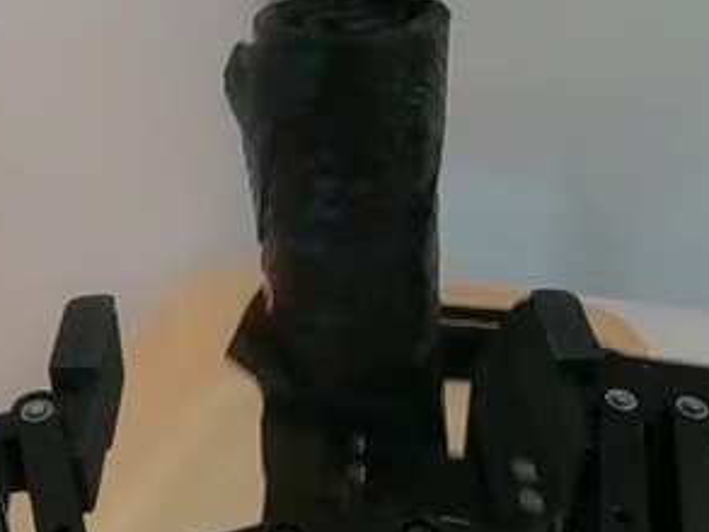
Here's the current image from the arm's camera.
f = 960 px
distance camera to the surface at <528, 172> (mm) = 775
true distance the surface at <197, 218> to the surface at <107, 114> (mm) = 148
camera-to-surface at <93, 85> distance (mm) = 543
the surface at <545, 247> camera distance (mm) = 801
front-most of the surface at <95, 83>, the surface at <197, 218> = surface at <95, 83>
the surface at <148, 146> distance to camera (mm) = 614
